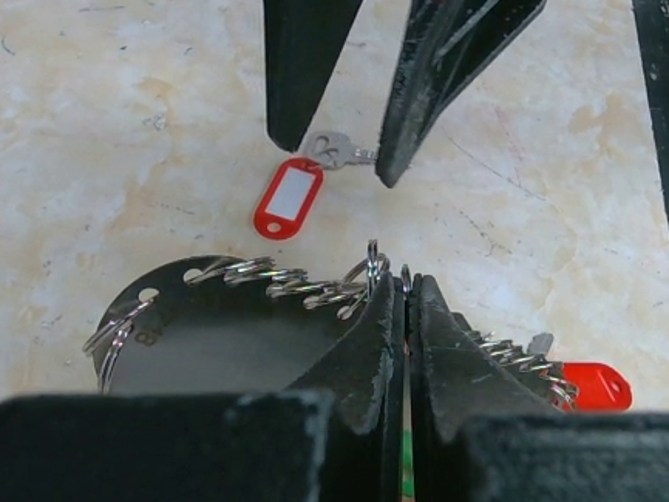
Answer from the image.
- farther one between the spot at pixel x=27, y=241 and the spot at pixel x=365, y=57: The spot at pixel x=365, y=57
- viewer distance to the spot at pixel x=195, y=308: 13.8 cm
- viewer distance to the spot at pixel x=451, y=164: 30.6 cm
- the spot at pixel x=380, y=51 range from camera: 35.3 cm
- real distance the spot at pixel x=380, y=51 to the spot at pixel x=451, y=164: 9.4 cm
- distance from the spot at pixel x=195, y=308 to the spot at pixel x=53, y=93: 23.1 cm
- depth of the spot at pixel x=578, y=212: 29.3 cm
